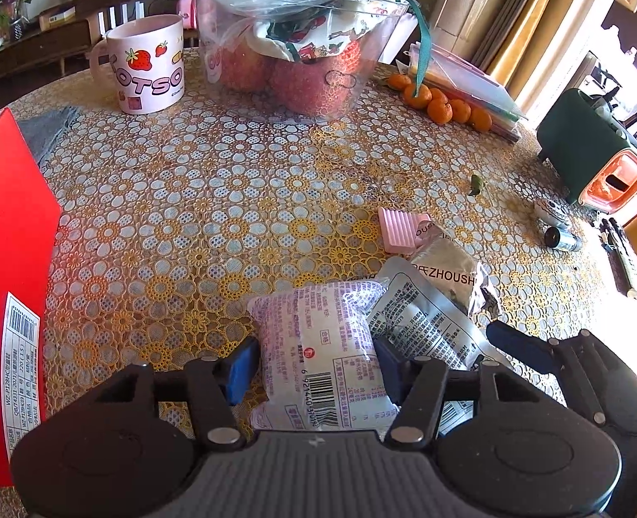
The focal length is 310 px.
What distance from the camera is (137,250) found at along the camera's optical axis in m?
0.187

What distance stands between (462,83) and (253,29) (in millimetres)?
294

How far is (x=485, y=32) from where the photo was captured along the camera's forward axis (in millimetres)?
1042

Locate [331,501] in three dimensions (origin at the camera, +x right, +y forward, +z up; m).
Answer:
(0.002, 0.042, -0.041)

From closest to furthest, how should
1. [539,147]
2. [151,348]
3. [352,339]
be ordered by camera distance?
1. [352,339]
2. [151,348]
3. [539,147]

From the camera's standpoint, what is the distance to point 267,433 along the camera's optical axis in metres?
0.059

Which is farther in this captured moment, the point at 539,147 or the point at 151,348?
the point at 539,147

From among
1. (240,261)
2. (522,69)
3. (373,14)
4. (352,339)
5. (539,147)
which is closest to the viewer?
(352,339)

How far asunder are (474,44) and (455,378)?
5.474 ft

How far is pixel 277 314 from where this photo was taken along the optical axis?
0.141 m

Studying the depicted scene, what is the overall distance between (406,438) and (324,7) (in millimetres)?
301

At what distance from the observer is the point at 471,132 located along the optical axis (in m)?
0.367

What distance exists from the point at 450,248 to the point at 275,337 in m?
0.122

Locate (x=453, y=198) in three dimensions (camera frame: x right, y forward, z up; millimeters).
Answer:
(130, 278, 58)

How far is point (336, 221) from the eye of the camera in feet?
0.760

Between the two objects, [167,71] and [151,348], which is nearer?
[151,348]

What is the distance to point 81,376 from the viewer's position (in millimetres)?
136

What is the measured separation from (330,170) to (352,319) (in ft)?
0.528

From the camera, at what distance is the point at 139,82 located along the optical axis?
22.8 centimetres

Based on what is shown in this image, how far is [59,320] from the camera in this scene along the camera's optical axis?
148 millimetres

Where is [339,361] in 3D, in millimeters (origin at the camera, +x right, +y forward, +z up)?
(9, 124, -42)

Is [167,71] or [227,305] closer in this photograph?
[227,305]
